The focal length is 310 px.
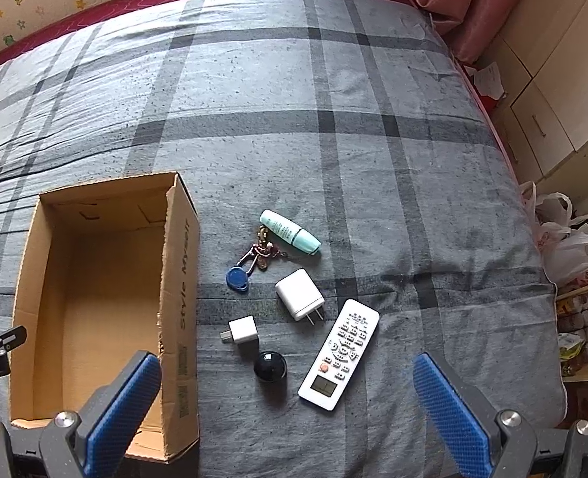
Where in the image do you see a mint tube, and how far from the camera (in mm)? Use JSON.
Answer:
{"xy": [289, 231], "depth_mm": 398}

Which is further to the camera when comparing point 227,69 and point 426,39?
point 426,39

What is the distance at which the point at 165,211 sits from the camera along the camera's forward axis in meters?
0.381

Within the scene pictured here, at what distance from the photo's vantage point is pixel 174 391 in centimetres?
24.8

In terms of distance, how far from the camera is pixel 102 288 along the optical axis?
36.8cm

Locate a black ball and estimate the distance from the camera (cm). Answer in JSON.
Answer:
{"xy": [269, 366], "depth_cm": 31.7}

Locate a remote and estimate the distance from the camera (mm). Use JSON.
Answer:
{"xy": [340, 354], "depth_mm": 343}

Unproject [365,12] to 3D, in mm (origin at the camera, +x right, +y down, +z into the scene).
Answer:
(194, -624, 658)

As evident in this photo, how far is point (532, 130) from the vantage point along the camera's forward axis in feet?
2.945

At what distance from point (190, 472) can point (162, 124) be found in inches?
21.27

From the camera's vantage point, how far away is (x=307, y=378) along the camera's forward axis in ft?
1.098

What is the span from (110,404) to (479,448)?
0.376 ft

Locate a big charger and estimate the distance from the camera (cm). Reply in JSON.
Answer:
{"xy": [299, 293], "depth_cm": 36.5}

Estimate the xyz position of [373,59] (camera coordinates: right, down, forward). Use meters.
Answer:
(0.175, -0.403, 0.585)

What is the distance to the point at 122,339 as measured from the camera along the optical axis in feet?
1.128

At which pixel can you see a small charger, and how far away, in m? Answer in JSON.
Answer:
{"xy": [242, 331], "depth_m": 0.342}

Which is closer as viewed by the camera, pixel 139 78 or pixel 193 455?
pixel 193 455

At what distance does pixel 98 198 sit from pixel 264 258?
235 millimetres

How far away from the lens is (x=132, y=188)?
32.7 cm

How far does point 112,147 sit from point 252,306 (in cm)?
38.3

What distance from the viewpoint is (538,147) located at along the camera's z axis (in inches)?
34.59

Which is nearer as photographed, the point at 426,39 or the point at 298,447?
the point at 298,447
